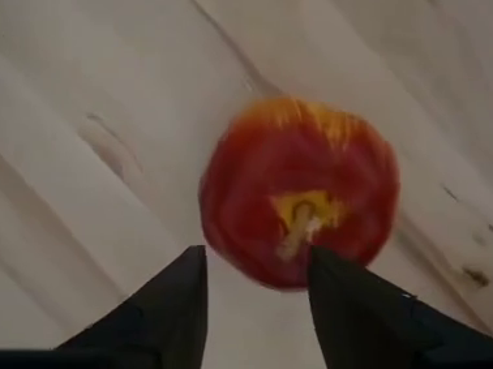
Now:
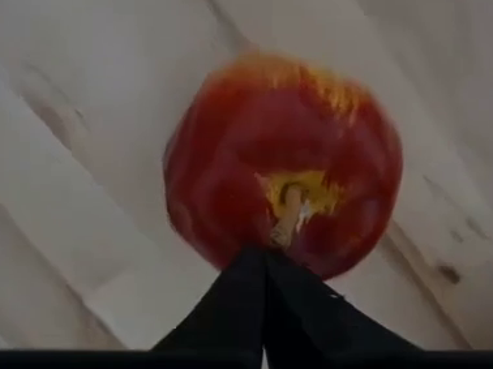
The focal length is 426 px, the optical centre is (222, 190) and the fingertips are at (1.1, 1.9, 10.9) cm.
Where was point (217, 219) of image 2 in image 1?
[241, 235]
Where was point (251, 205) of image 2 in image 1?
[266, 222]
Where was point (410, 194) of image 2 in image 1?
[430, 204]
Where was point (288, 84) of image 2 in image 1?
[291, 122]
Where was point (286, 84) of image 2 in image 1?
[289, 122]
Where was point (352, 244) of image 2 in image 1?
[358, 251]
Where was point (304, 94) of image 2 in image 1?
[304, 129]
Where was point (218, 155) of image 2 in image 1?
[238, 184]
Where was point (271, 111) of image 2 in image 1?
[278, 145]
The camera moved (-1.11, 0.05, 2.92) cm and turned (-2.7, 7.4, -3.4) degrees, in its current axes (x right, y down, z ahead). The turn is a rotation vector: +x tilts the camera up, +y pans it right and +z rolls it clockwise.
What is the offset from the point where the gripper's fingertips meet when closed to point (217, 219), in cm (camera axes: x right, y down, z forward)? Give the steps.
Same point in image 1: (241, 235)
Lens distortion: small
Corrected for the turn = (241, 235) rotated by (2.7, -7.4, 3.4) degrees = (184, 214)
Shift in x = 184 - 217 = -33 px
Pixels from centre = 184 - 222 = -38 px
Depth = (focal length * move right - pixels from centre * move ahead) / shift = (426 * (-1.11) - (-38) * 2.92) / (-33) = (-472.86 - (-110.96)) / (-33) = -361.9 / (-33) = 11.0 cm
Right of the camera = (x - centre x) * depth / focal length = (217 - 222) * 11.0 / 426 = -0.1 cm
Down from the camera = (y - centre y) * depth / focal length = (219 - 190) * 11.0 / 426 = 0.7 cm
Offset = (right, down, depth) - fingertips = (-0.1, 0.7, 11.0) - (1.1, 1.9, 10.9) = (-1.2, -1.2, 0.1) cm
Would closing now pinch that exact spot? yes
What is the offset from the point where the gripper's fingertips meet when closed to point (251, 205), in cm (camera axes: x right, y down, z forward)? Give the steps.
Same point in image 1: (266, 222)
Lens distortion: small
Corrected for the turn = (266, 222) rotated by (2.7, -7.4, 3.4) degrees = (209, 203)
Shift in x = 209 - 251 = -42 px
Pixels from centre = 209 - 222 = -13 px
Depth = (focal length * move right - pixels from centre * move ahead) / shift = (426 * (-1.11) - (-13) * 2.92) / (-42) = (-472.86 - (-37.96)) / (-42) = -434.9 / (-42) = 10.4 cm
Right of the camera = (x - centre x) * depth / focal length = (251 - 222) * 10.4 / 426 = 0.7 cm
Down from the camera = (y - centre y) * depth / focal length = (205 - 190) * 10.4 / 426 = 0.4 cm
Offset = (right, down, depth) - fingertips = (0.7, 0.4, 10.4) - (1.1, 1.9, 10.9) = (-0.4, -1.5, -0.5) cm
Would closing now pinch that exact spot? maybe
